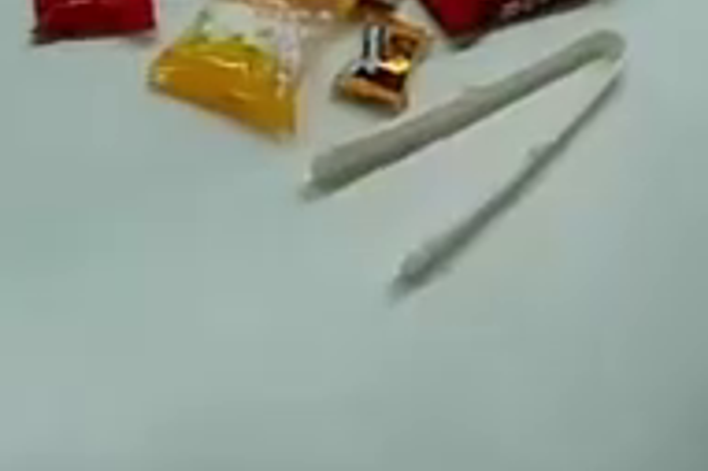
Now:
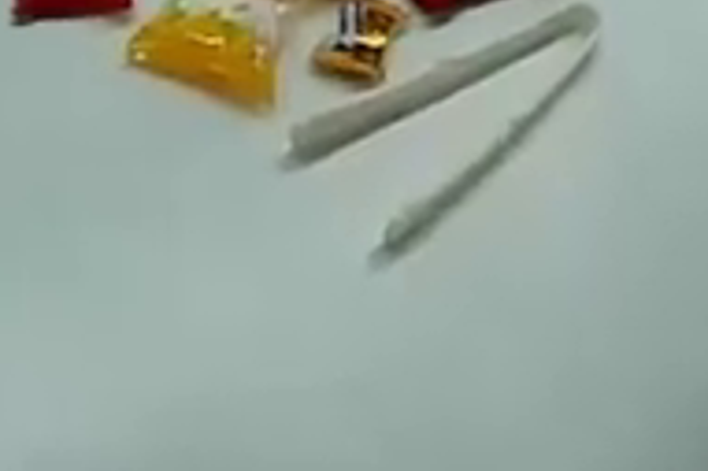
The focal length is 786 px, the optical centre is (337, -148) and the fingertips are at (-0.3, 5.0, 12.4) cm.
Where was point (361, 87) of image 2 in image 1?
[384, 114]
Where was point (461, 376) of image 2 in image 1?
[475, 406]
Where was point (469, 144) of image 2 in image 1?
[492, 174]
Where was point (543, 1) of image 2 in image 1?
[568, 26]
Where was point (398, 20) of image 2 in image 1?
[422, 43]
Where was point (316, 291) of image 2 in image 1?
[333, 318]
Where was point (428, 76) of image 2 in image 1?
[452, 104]
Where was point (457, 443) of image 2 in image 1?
out of view
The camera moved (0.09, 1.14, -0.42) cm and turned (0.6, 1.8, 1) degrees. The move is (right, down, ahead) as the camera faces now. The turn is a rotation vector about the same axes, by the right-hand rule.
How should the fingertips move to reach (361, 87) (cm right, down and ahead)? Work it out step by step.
Match in image 1: (384, 114)
Lens distortion: too large to triangulate
Depth ~ 27.0 cm
Right of the camera ~ 0.8 cm
Down from the camera ~ 8.3 cm
Offset = (right, down, depth) - fingertips = (0.8, 8.3, 27.0) - (-0.3, 5.0, 12.4) = (1.1, 3.3, 14.6) cm
Between the fingers? no
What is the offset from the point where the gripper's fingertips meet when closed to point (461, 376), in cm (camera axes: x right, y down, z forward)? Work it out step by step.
Match in image 1: (475, 406)
Lens distortion: too large to triangulate
Depth ~ 17.9 cm
Right of the camera ~ 3.4 cm
Down from the camera ~ 14.4 cm
Offset = (right, down, depth) - fingertips = (3.4, 14.4, 17.9) - (-0.3, 5.0, 12.4) = (3.7, 9.4, 5.5) cm
Between the fingers? no
